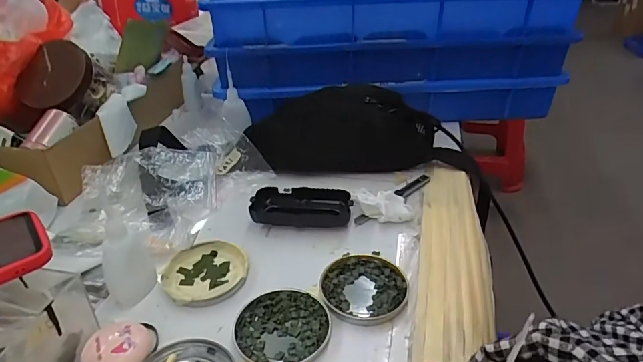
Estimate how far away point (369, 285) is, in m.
0.392
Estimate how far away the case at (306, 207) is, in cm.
49.0
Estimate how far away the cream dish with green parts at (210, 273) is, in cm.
42.0
